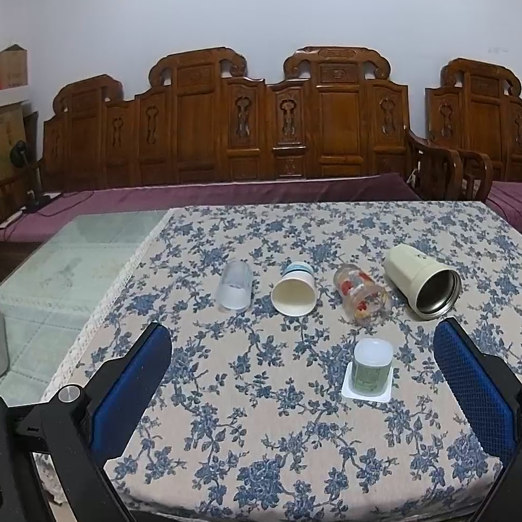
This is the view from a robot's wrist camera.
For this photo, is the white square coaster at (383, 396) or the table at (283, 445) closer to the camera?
Pretty sure it's the table.
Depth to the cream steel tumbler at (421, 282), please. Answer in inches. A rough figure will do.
Its depth is about 18 inches.
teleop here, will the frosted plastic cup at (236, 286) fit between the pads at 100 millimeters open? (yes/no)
Yes
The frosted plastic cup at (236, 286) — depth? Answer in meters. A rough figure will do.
That's 0.52 meters.
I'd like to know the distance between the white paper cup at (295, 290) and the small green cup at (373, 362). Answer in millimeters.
Looks like 191 millimeters.
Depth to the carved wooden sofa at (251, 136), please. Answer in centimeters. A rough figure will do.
Depth: 153 centimeters.
